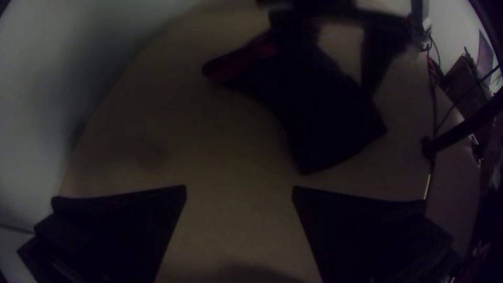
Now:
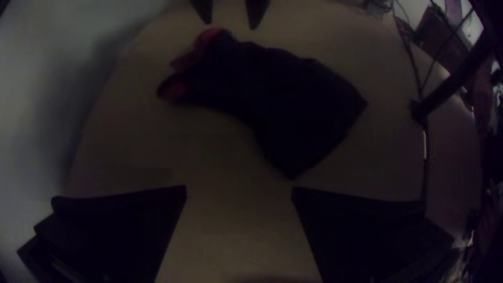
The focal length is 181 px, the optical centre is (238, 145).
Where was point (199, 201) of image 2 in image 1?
[216, 177]
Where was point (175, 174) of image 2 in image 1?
[198, 147]
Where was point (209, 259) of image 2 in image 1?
[210, 234]
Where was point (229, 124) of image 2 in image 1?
[260, 114]
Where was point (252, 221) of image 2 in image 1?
[261, 207]
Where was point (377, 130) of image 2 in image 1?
[389, 153]
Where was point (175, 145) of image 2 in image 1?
[205, 120]
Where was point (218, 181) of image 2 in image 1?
[238, 162]
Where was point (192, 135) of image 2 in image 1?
[223, 115]
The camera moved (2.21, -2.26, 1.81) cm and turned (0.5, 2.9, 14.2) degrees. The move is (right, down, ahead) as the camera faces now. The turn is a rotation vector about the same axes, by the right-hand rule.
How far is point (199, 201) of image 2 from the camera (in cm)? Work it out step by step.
Same point in image 1: (216, 177)
Lens distortion: small
With the camera's turn undone = (216, 177) rotated by (-0.5, -2.9, -14.2) degrees = (216, 184)
Disparity in x = 216 − 199 = 17 px
Pixels from centre = 216 − 238 = -22 px
Depth = (focal length × move right − pixels from centre × move ahead) / disparity = (181 × 2.21 − (-22) × 1.81) / 17 = (400.01 − (-39.82)) / 17 = 439.83 / 17 = 25.9 cm
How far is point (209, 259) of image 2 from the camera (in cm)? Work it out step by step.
Same point in image 1: (210, 234)
Lens distortion: too large to triangulate
Depth ≈ 22.4 cm
